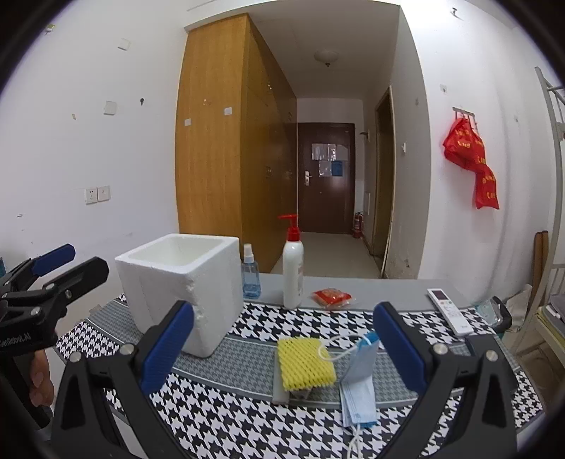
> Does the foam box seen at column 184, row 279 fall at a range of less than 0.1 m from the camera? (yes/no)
no
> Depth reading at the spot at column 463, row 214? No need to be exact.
1.07 m
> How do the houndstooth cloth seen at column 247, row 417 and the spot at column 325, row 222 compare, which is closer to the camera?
the houndstooth cloth seen at column 247, row 417
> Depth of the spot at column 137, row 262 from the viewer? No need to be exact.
0.28 m
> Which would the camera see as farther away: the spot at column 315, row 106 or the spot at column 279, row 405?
the spot at column 315, row 106
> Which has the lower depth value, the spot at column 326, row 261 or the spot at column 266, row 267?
the spot at column 266, row 267
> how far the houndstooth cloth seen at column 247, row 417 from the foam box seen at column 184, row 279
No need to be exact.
0.20 m
